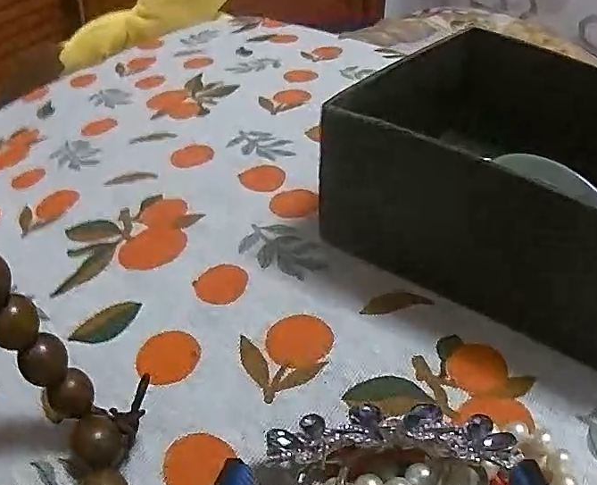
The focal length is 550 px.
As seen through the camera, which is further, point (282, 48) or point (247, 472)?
point (282, 48)

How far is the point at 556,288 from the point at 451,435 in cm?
6.0

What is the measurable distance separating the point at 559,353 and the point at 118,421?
13.8cm

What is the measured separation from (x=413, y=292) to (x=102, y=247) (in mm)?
122

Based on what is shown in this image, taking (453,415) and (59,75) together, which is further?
(59,75)

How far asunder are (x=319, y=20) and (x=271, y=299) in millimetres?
1160

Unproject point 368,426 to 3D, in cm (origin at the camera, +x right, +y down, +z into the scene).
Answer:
(1.6, 4.4, 12.7)

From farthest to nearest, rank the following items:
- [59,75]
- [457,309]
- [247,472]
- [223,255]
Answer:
[59,75]
[223,255]
[457,309]
[247,472]

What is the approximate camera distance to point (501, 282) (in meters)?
0.163

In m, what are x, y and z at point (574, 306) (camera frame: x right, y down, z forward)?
(0.082, 0.017, 0.149)

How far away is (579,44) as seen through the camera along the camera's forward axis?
1.788 meters

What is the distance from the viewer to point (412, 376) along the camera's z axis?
15.9cm

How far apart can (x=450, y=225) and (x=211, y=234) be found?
0.306ft

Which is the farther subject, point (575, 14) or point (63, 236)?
point (575, 14)

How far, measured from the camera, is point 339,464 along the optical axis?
12.7cm

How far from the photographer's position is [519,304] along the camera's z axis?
6.41 inches

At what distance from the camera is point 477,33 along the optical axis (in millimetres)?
244

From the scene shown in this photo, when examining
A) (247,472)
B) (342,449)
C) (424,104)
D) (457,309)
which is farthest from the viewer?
(424,104)

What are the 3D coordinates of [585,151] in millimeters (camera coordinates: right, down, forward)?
(133, -48, 234)

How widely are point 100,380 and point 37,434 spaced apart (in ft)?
0.088

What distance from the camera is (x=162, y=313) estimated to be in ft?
0.597

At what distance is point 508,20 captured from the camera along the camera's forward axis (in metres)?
1.265

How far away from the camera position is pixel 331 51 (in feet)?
1.213
